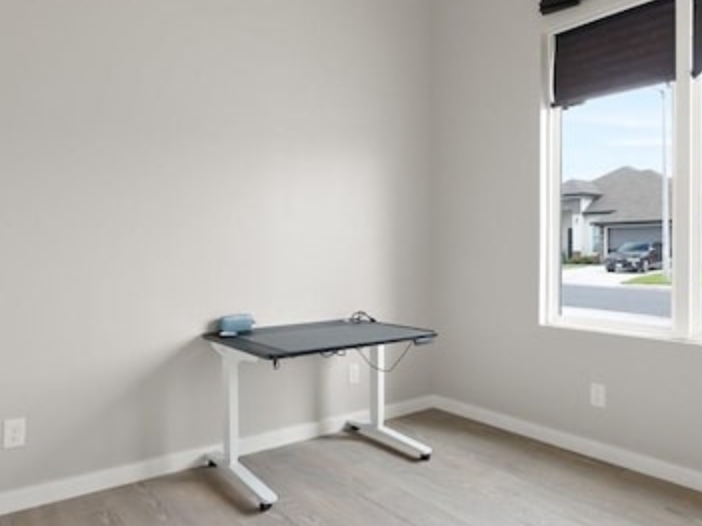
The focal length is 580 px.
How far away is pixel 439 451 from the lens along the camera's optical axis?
321 cm

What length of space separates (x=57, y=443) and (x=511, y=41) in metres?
3.23

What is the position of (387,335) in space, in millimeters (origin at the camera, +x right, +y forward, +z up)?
(183, 3032, -371)

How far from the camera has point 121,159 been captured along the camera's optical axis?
2703 mm

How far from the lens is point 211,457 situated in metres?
2.96

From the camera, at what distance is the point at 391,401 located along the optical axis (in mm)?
3828

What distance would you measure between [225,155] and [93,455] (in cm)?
158

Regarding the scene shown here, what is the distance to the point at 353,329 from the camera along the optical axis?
3197mm

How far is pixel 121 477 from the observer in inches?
107

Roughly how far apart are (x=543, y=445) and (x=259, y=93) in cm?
250

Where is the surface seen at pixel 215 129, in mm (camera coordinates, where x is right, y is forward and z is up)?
(-707, 2989, 694)

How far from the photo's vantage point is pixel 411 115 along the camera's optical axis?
3.88 m

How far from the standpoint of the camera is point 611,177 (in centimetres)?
323

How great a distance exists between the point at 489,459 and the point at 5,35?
9.94 feet

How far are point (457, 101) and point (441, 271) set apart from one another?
3.70ft

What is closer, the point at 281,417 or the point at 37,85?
the point at 37,85

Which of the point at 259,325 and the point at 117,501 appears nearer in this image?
the point at 117,501

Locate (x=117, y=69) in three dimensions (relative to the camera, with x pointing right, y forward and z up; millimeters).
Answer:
(-1094, 2678, 906)

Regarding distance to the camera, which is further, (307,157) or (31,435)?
(307,157)

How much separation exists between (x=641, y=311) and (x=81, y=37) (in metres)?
3.05

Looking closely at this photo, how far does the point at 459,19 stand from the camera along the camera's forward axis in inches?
149
